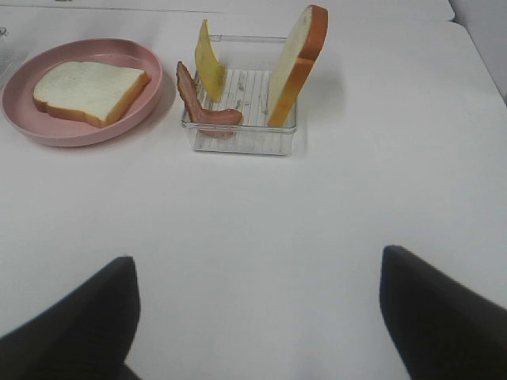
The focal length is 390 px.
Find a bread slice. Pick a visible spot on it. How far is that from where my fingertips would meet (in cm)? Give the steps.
Where the fingertips would meet: at (254, 277), depth ≈ 12.0 cm
Bread slice: at (93, 93), depth ≈ 51.6 cm
Forward = object depth − fingertip depth = 51.6 − 12.0 = 39.6 cm
Right of the fingertips ≈ -20.7 cm
Down from the fingertips ≈ -13.8 cm
Total distance = √(forward² + right² + down²) = √(39.6² + (-20.7)² + (-13.8)²) = 46.8 cm
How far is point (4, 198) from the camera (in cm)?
44.1
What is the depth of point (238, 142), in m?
0.468
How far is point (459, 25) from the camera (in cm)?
66.2
